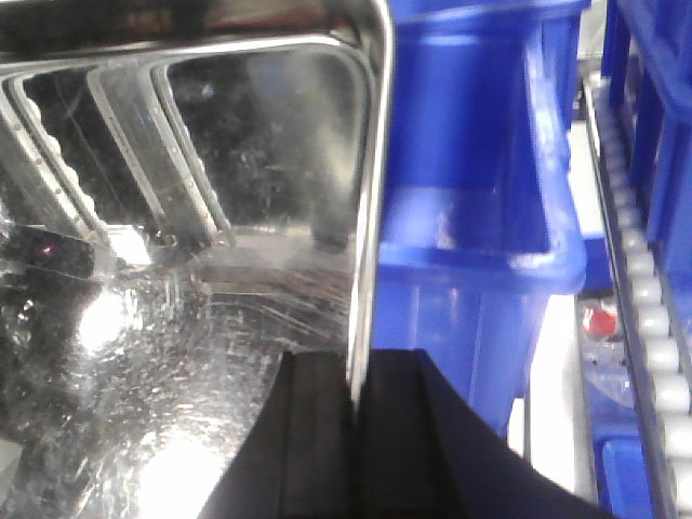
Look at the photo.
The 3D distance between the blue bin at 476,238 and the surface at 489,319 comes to 0.297 m.
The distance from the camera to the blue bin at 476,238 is 0.592 m.
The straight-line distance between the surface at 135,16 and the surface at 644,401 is 0.406 m.
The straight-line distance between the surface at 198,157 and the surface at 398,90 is 0.364 m.
